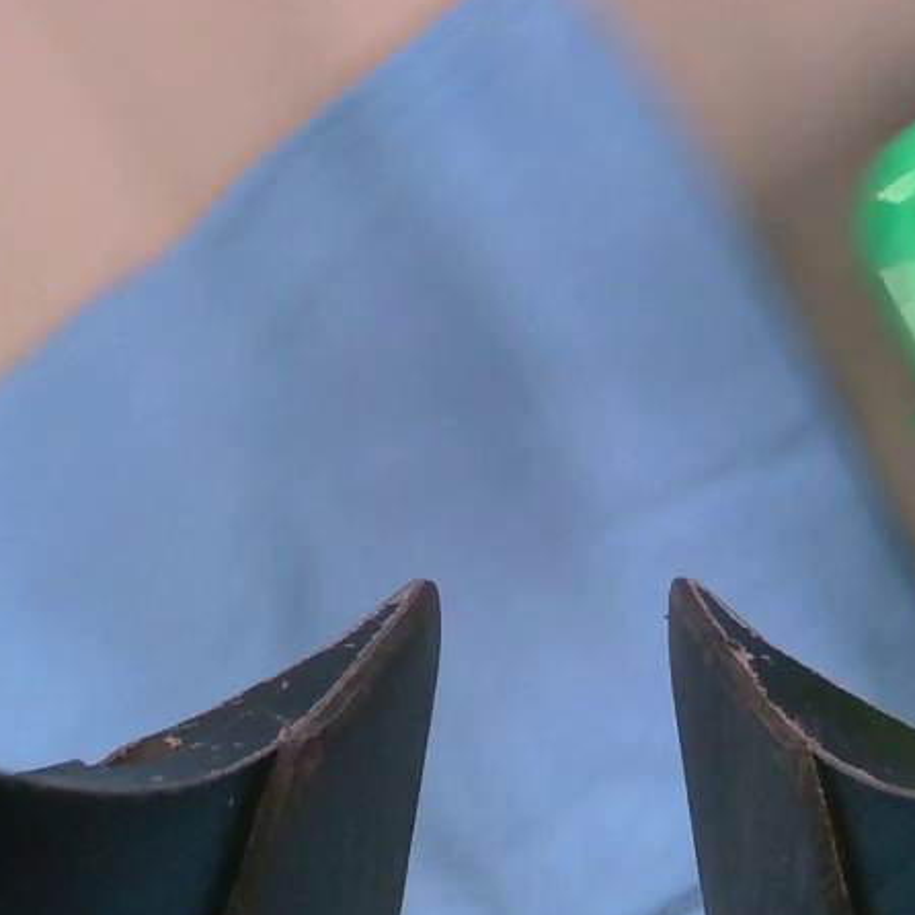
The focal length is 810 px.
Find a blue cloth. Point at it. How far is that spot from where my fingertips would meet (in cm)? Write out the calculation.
Where the fingertips would meet: pixel (552, 596), depth ≈ 14.9 cm
Blue cloth: pixel (479, 347), depth ≈ 22.1 cm
Ahead = object depth - fingertip depth = 22.1 - 14.9 = 7.2 cm
Right of the fingertips ≈ -2.2 cm
Down from the fingertips ≈ -5.8 cm
Straight-line distance = √(ahead² + right² + down²) = √(7.2² + (-2.2)² + (-5.8)²) = 9.5 cm
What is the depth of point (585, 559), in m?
0.231
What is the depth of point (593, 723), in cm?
23.9
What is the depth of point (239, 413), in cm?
22.7
